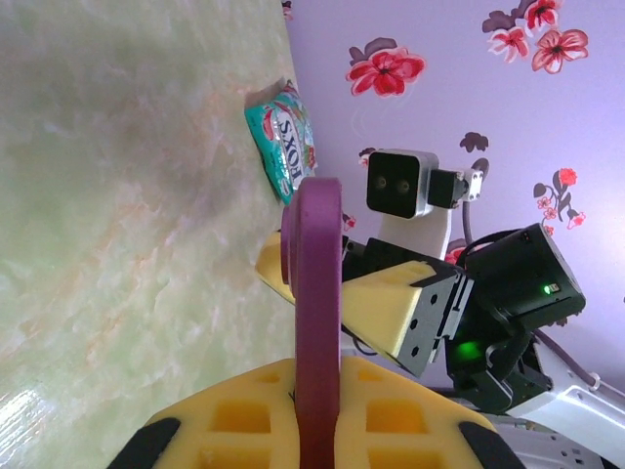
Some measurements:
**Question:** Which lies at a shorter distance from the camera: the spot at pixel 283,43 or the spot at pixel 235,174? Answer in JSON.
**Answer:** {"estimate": "spot at pixel 235,174"}

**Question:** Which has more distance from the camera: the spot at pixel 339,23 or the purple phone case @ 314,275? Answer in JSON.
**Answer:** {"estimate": "spot at pixel 339,23"}

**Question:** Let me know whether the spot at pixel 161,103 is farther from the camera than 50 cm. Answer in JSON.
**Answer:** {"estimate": false}

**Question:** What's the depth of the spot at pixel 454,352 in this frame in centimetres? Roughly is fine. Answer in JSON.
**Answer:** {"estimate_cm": 31}

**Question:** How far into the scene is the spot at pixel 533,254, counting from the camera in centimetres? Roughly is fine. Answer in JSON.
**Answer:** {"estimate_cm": 26}

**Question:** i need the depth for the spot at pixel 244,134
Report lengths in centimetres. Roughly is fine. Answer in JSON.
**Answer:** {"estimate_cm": 42}

